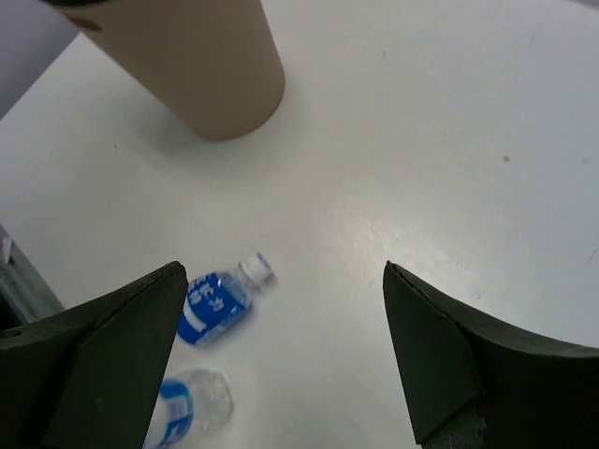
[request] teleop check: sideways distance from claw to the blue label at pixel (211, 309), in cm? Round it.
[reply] 9 to the left
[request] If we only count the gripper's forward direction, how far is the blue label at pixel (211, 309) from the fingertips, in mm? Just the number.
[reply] 92
